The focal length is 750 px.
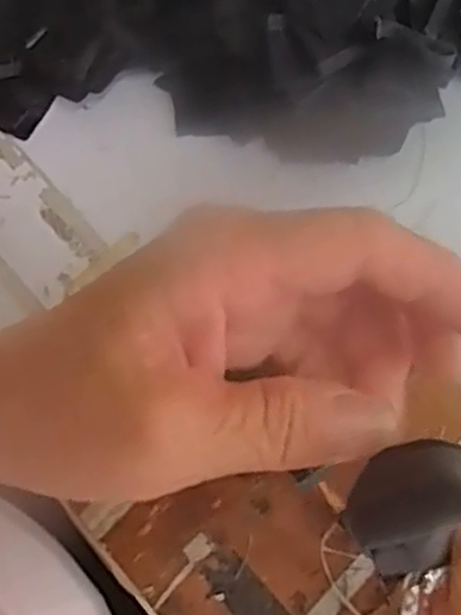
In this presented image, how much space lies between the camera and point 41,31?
0.450 metres

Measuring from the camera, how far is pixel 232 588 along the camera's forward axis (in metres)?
0.370

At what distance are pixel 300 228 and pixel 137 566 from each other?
25.5cm

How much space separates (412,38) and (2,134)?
242 millimetres

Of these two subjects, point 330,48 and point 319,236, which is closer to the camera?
point 319,236

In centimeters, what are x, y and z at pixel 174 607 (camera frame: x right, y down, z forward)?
(-2.4, 13.2, 36.9)

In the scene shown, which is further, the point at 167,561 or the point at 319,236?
the point at 167,561

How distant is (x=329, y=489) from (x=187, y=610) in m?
0.082

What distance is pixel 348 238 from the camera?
16.4cm

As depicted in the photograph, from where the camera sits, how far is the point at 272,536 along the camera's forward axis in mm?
373

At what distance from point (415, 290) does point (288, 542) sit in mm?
233

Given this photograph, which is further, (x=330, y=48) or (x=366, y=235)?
(x=330, y=48)

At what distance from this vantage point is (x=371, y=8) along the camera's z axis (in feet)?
1.229

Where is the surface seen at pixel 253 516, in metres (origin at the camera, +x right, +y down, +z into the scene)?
(0.011, 0.095, 0.375)

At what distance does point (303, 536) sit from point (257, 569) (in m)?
0.025

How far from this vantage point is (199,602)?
369mm

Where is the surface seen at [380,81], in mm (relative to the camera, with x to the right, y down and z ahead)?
(83, -124, 398)

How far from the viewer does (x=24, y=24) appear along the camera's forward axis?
1.479 ft

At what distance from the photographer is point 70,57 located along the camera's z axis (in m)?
0.438

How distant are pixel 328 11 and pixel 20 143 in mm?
194

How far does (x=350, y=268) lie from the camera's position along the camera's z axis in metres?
0.167
